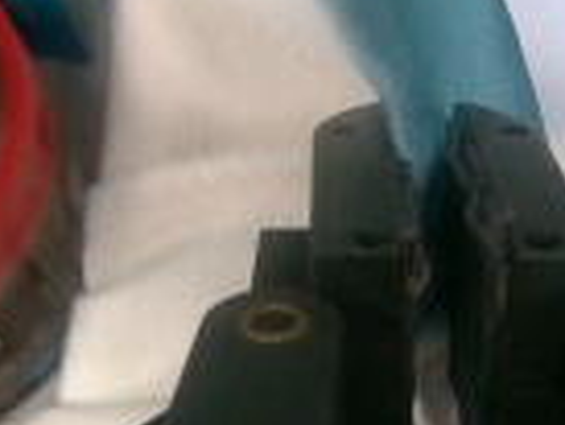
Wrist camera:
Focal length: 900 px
range to the spot at pixel [303, 336] (millimeters):
71
camera depth of the spot at pixel [134, 290] (millimeters):
131
the spot at pixel [327, 365] distance from viewpoint (millimeters):
68
true distance the spot at pixel [134, 290] to the spot at pixel [327, 365] (millimeters):
68
depth at the spot at pixel [30, 319] (millimeters):
144
the spot at pixel [550, 101] camera distance (millimeters):
201
the spot at pixel [113, 270] camera distance (millimeters):
139
estimated depth of the spot at pixel [72, 47] (millimeters):
174
